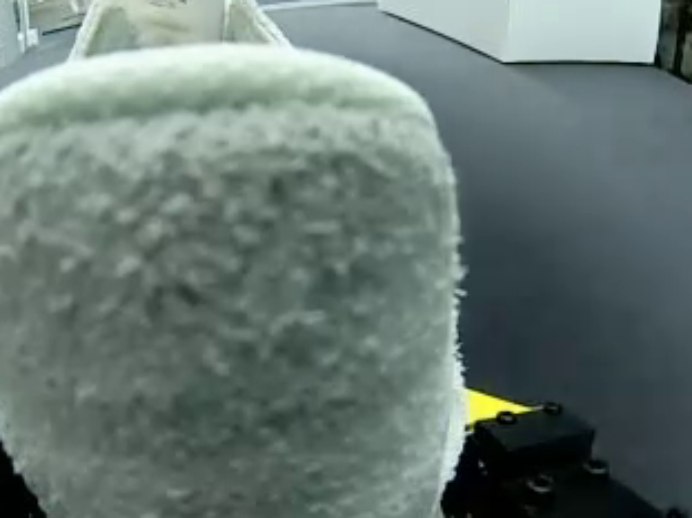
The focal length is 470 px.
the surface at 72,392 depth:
2in
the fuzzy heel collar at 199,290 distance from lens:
2in
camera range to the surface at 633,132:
13in
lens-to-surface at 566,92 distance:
16in
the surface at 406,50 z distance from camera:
20in
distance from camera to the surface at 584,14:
18in
